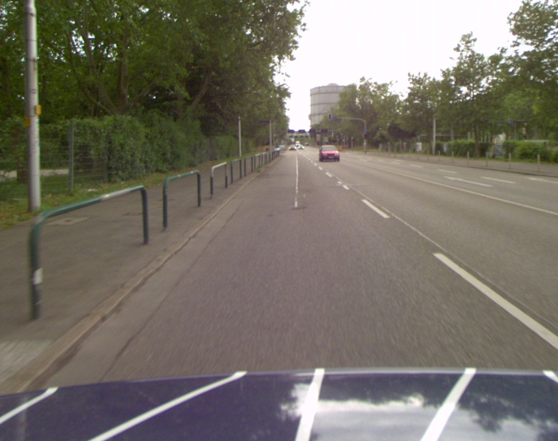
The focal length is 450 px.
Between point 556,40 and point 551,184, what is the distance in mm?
13407

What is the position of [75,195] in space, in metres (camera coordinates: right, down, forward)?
(-5.80, -0.79, 13.53)

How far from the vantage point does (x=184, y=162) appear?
2262 cm

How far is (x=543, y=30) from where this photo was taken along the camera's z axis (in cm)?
2263

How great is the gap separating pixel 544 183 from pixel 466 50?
77.9 ft

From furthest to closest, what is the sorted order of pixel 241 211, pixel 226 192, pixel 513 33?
pixel 513 33, pixel 226 192, pixel 241 211

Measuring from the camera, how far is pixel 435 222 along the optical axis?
29.1 ft

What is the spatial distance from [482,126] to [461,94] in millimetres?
3315

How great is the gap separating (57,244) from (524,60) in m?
26.3

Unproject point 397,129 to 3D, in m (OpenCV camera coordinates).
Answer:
(16.95, -12.91, 60.98)

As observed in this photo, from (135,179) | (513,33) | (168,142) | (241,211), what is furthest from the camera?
(513,33)

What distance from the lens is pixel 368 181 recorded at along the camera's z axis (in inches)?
738

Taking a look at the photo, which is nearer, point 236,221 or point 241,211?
point 236,221

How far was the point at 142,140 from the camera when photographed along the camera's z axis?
18.9 metres

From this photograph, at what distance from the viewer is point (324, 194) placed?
14.3 meters

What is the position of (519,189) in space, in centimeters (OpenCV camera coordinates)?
(847, -106, 1497)

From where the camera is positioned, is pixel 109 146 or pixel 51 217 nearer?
pixel 51 217

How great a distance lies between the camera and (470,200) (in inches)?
474

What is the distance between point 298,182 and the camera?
19161 mm

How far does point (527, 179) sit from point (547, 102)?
7783 mm

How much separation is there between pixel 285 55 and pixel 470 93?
704 inches

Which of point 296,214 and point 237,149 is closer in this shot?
point 296,214

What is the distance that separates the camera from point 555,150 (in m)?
28.3
